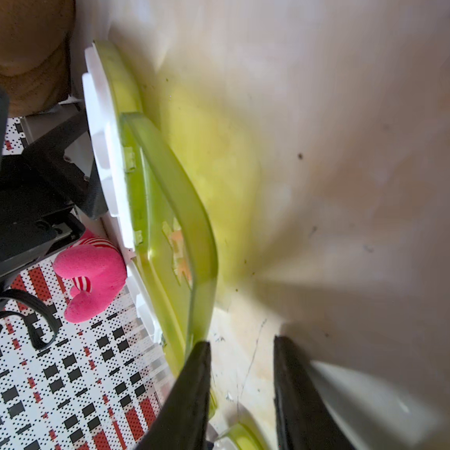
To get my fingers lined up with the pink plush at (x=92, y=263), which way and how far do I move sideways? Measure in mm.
left by 191 mm
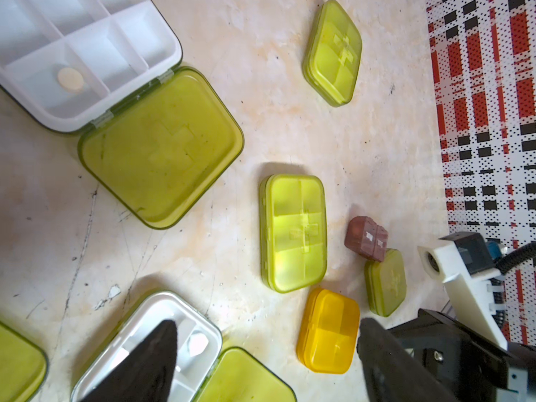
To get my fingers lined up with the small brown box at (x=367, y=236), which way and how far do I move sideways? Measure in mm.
right by 120 mm
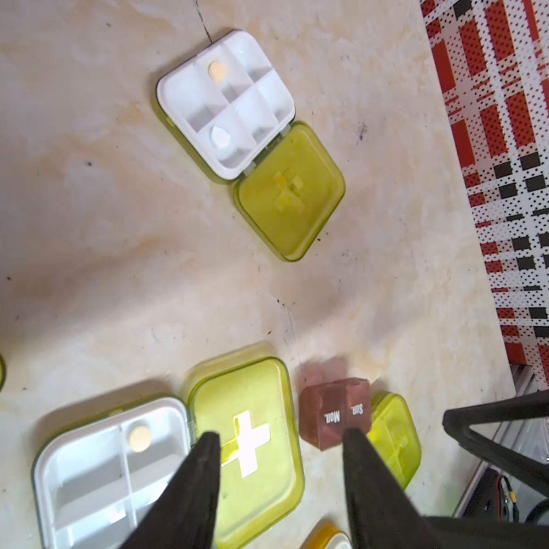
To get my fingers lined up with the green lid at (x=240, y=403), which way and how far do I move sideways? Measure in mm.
left by 25 mm
